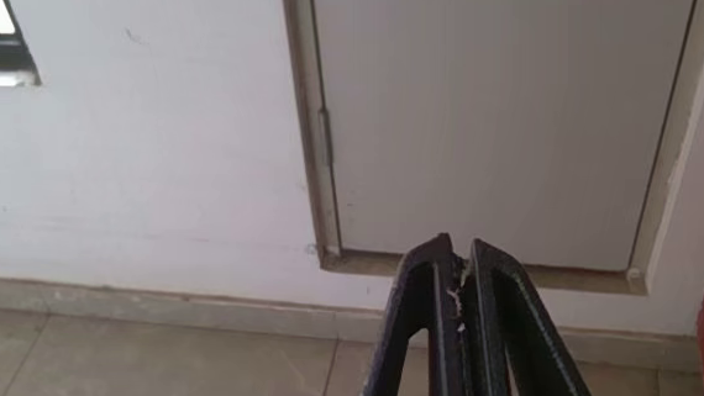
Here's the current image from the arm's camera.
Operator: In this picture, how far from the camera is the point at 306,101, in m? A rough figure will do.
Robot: 1.2 m
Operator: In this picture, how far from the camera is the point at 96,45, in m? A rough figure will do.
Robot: 1.2 m
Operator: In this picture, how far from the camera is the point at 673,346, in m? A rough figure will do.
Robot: 1.3 m
